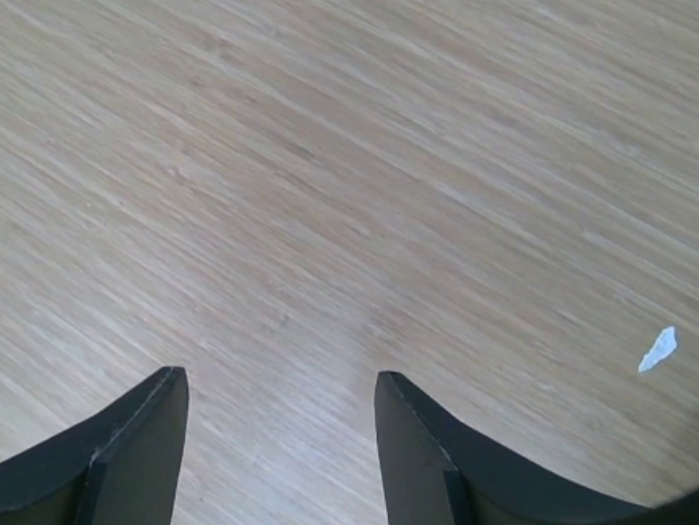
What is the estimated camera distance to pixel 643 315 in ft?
1.157

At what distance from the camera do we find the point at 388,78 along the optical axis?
0.381 meters

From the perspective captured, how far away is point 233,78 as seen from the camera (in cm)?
39.1

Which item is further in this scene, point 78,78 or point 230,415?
point 78,78

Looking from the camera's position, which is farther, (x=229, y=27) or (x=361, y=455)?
(x=229, y=27)

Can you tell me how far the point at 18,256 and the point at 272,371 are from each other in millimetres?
187

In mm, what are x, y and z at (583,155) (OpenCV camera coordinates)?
(129, -59, 365)

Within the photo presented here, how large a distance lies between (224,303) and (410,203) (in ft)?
0.414

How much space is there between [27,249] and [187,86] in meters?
0.149

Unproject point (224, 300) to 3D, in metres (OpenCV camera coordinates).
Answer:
(-0.077, 0.023, 0.376)

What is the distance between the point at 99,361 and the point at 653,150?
346 mm

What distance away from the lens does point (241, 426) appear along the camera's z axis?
367mm

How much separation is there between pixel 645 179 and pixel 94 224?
0.326 m

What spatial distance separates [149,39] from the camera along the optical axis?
400mm

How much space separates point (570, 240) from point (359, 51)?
0.539 ft

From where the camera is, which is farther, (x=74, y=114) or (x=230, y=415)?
(x=74, y=114)

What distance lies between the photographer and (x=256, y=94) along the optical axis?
388mm

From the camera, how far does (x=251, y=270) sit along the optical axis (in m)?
0.377

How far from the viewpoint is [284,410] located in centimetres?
36.5

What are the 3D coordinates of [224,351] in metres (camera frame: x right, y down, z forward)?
(-0.076, 0.054, 0.373)

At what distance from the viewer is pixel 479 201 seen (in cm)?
36.8
